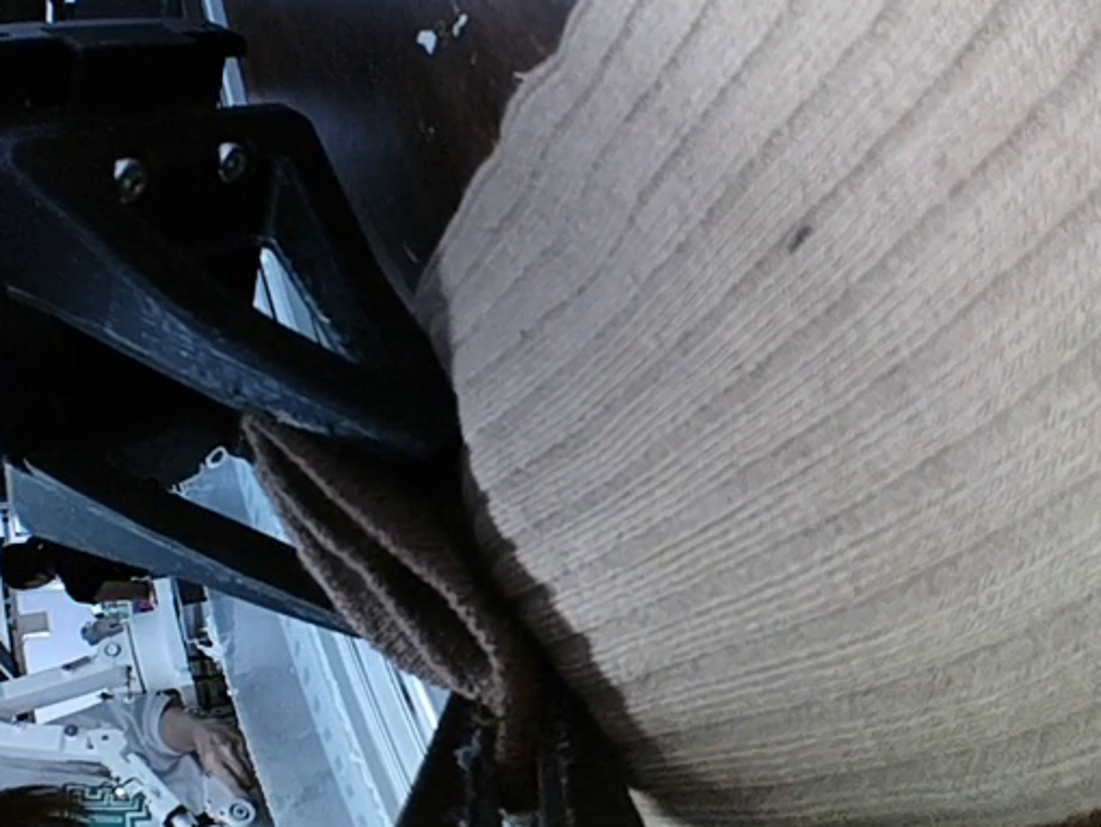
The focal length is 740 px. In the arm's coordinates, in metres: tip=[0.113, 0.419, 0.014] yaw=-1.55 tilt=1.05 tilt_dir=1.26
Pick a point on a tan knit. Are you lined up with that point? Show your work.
Tan knit: pixel (805, 295)
Where the gripper would land, going straight down: (542, 708)
Gap right in the picture ≈ 0.040 m
Gap up in the picture ≈ 0.060 m
Picture right, in the arm's axes = (cos(yaw), sin(yaw)) = (cos(-1.55), sin(-1.55)) = (0.021, -1.000)
Picture up, in the arm's axes = (-sin(yaw), cos(yaw)) = (1.000, 0.021)
Move = gap right × picture right + gap up × picture up = 0.040 × (0.021, -1.000) + 0.060 × (1.000, 0.021) = (0.061, -0.039) m
Target = tip + move = (0.113, 0.419) + (0.061, -0.039) = (0.174, 0.380) m
Distance to move = √(0.061² + (-0.039)²) = 0.072 m
Lined up (within 0.02 m)? 0.072 ≥ 0.02, so no
